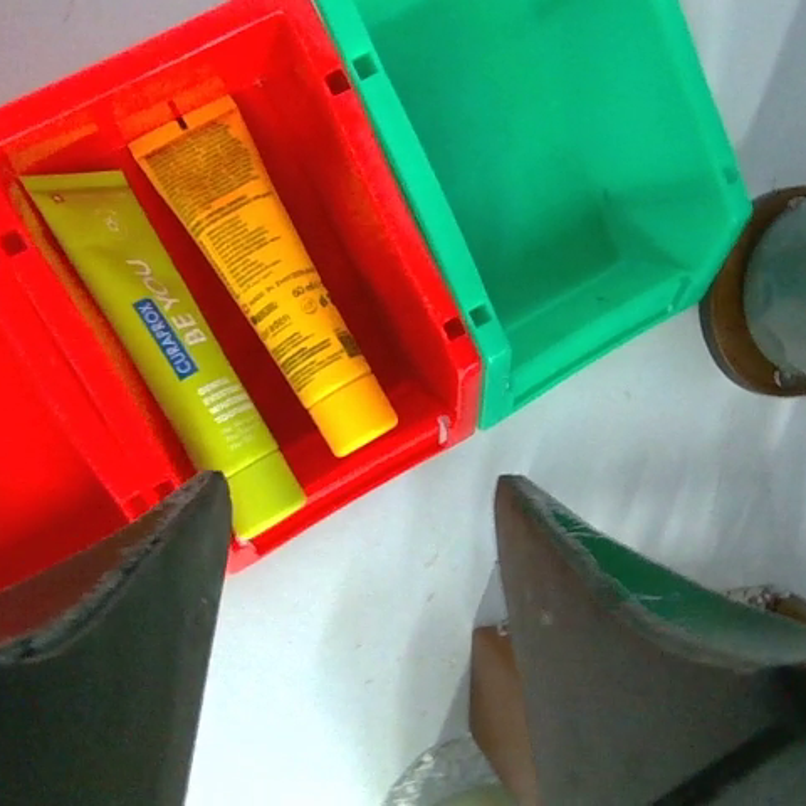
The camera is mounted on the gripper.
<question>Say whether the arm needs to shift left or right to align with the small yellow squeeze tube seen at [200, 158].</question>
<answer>Left.</answer>
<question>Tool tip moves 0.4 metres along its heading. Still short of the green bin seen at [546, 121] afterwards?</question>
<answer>No.</answer>
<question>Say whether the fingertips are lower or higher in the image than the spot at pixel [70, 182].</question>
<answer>Lower.</answer>
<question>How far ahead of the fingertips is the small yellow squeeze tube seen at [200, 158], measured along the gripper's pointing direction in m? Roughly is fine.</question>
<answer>0.17 metres.</answer>
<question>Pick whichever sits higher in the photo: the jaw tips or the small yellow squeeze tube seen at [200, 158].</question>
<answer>The small yellow squeeze tube seen at [200, 158].</answer>
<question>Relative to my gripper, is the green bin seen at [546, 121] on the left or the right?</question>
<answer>Right.</answer>
